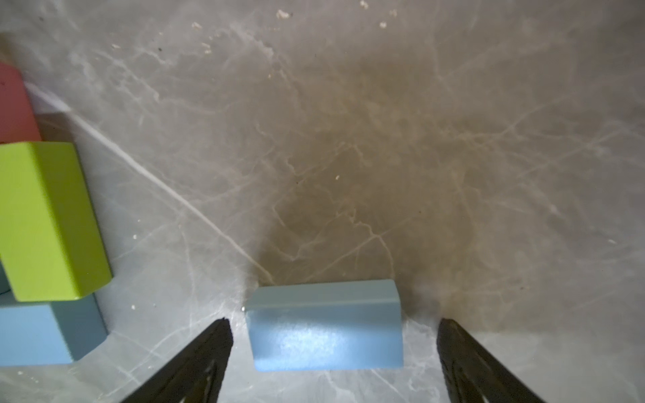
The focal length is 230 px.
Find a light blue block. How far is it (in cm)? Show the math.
Pixel: (316, 326)
Edge pixels: (248, 330), (401, 323)
Apparent size = √((401 - 248)² + (330 - 323)²) = 153 px
Real size ≈ 6.1 cm
Distance from the camera = focal length × real size / apparent size = 230 × 6.1 / 153 = 9.2 cm
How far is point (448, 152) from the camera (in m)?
0.088
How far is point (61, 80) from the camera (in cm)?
9.2
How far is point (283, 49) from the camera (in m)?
0.085
